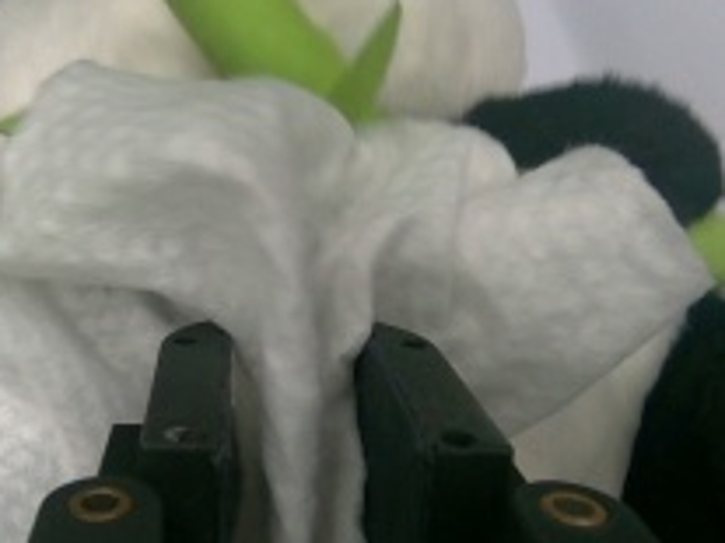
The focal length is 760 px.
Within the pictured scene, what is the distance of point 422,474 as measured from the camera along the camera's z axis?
0.073 m

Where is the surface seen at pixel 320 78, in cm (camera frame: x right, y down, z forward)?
(-0.7, -3.2, 12.9)

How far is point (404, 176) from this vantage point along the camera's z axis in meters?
0.122

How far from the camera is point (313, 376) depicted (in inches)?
3.72

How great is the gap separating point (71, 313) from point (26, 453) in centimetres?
2.2

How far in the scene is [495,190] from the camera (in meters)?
0.118

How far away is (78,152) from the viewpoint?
10.2cm

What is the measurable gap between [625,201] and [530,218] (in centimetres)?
1.1

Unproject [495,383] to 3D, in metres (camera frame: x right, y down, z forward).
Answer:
(0.019, 0.016, 0.115)

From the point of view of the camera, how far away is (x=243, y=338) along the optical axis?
9.9 cm

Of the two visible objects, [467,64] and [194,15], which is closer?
[194,15]

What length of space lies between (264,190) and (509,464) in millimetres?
46

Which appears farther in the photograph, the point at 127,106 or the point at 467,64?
the point at 467,64

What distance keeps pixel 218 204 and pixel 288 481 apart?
0.037 m

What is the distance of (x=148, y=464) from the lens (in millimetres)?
69

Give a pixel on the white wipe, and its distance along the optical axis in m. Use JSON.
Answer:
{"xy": [1, 380], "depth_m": 0.102}

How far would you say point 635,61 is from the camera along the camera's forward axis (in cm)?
29.1

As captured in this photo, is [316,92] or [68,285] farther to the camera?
[316,92]
